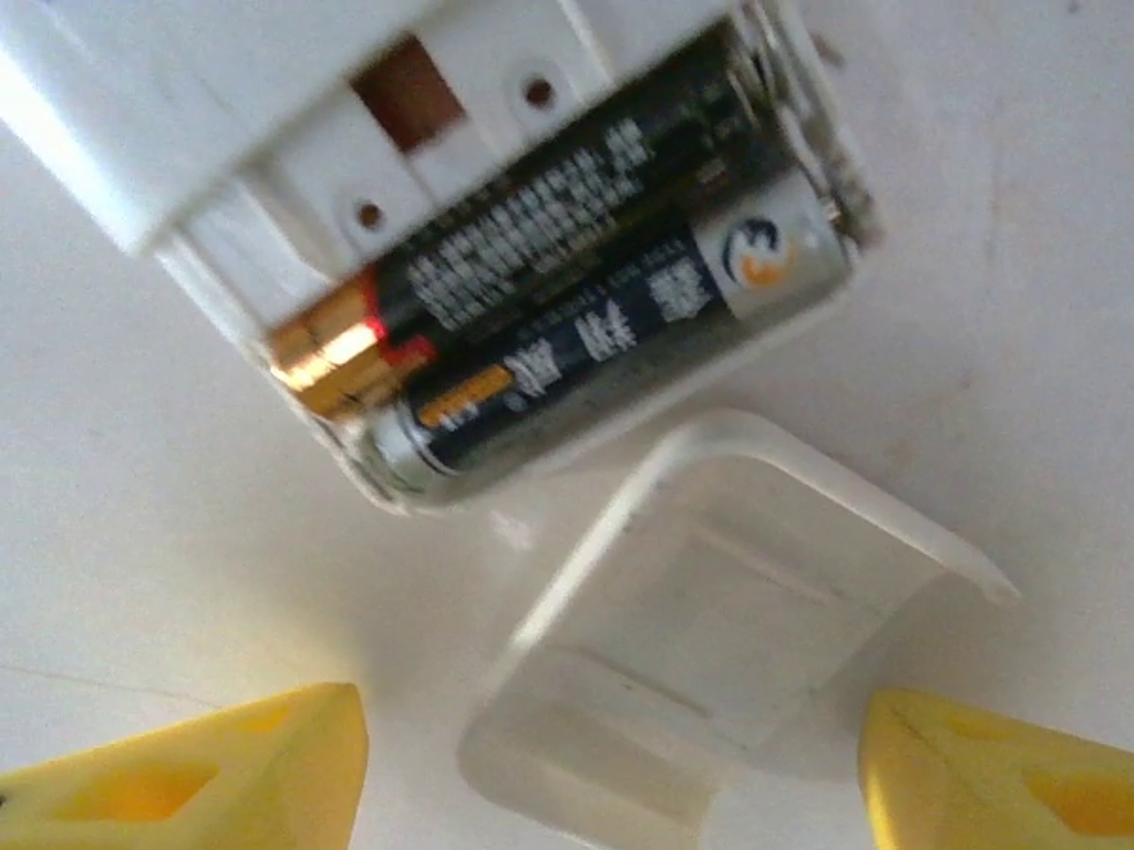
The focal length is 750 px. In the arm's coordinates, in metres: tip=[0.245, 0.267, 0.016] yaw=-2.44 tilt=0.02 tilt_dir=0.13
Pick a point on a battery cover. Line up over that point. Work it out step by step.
Battery cover: at (743, 563)
Spot straight below the gripper: (612, 715)
Offset right in the image: about 0.014 m
Offset up in the image: about 0.025 m
Image right, in the arm's axes = (cos(yaw), sin(yaw)) = (cos(-2.44), sin(-2.44)) = (-0.764, -0.645)
Image up, in the arm's axes = (-sin(yaw), cos(yaw)) = (0.645, -0.764)
Move = offset right * image right + offset up * image up = 0.014 * (-0.764, -0.645) + 0.025 * (0.645, -0.764) = (0.005, -0.028) m
New position = tip + move = (0.245, 0.267) + (0.005, -0.028) = (0.250, 0.239) m
Length of the move = sqrt(0.005^2 + (-0.028)^2) = 0.028 m
Already lined up (within 0.02 m)? 0.028 >= 0.02, so no
